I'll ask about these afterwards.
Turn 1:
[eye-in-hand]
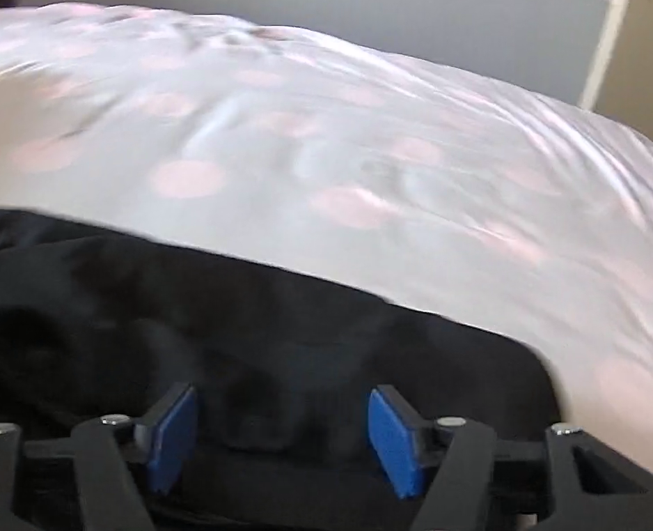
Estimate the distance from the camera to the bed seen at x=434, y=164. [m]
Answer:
about 0.603 metres
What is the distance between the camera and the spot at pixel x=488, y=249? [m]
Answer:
about 0.476 metres
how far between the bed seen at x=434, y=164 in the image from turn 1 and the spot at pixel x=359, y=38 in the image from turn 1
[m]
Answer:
about 1.350 metres
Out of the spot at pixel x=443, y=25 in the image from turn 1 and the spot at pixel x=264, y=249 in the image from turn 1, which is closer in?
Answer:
the spot at pixel x=264, y=249 in the image from turn 1
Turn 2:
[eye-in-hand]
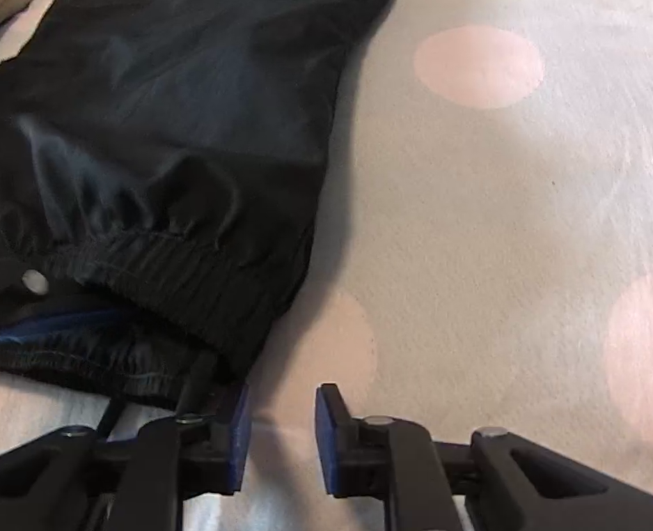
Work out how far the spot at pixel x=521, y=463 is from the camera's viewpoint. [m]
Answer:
about 0.082 metres
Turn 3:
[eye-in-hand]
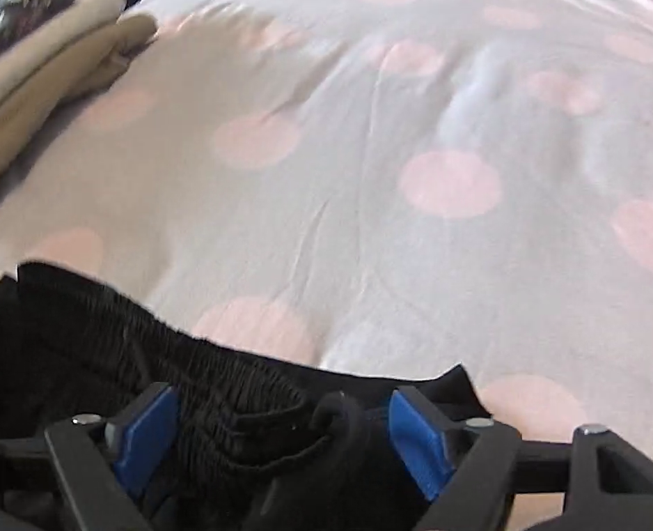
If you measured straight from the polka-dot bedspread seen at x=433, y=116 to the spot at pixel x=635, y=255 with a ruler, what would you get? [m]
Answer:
about 0.199 metres
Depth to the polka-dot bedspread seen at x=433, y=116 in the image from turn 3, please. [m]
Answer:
about 0.415 metres
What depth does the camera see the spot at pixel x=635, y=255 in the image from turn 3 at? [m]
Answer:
about 0.303 metres
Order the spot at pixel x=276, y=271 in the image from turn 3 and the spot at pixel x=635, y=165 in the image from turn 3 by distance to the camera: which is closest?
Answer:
the spot at pixel x=276, y=271 in the image from turn 3
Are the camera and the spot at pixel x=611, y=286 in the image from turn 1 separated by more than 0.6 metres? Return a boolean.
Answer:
false
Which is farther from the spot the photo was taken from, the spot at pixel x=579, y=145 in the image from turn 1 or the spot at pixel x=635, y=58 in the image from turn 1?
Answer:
the spot at pixel x=635, y=58 in the image from turn 1
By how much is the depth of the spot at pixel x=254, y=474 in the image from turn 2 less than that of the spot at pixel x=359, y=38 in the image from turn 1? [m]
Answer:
1.590 metres
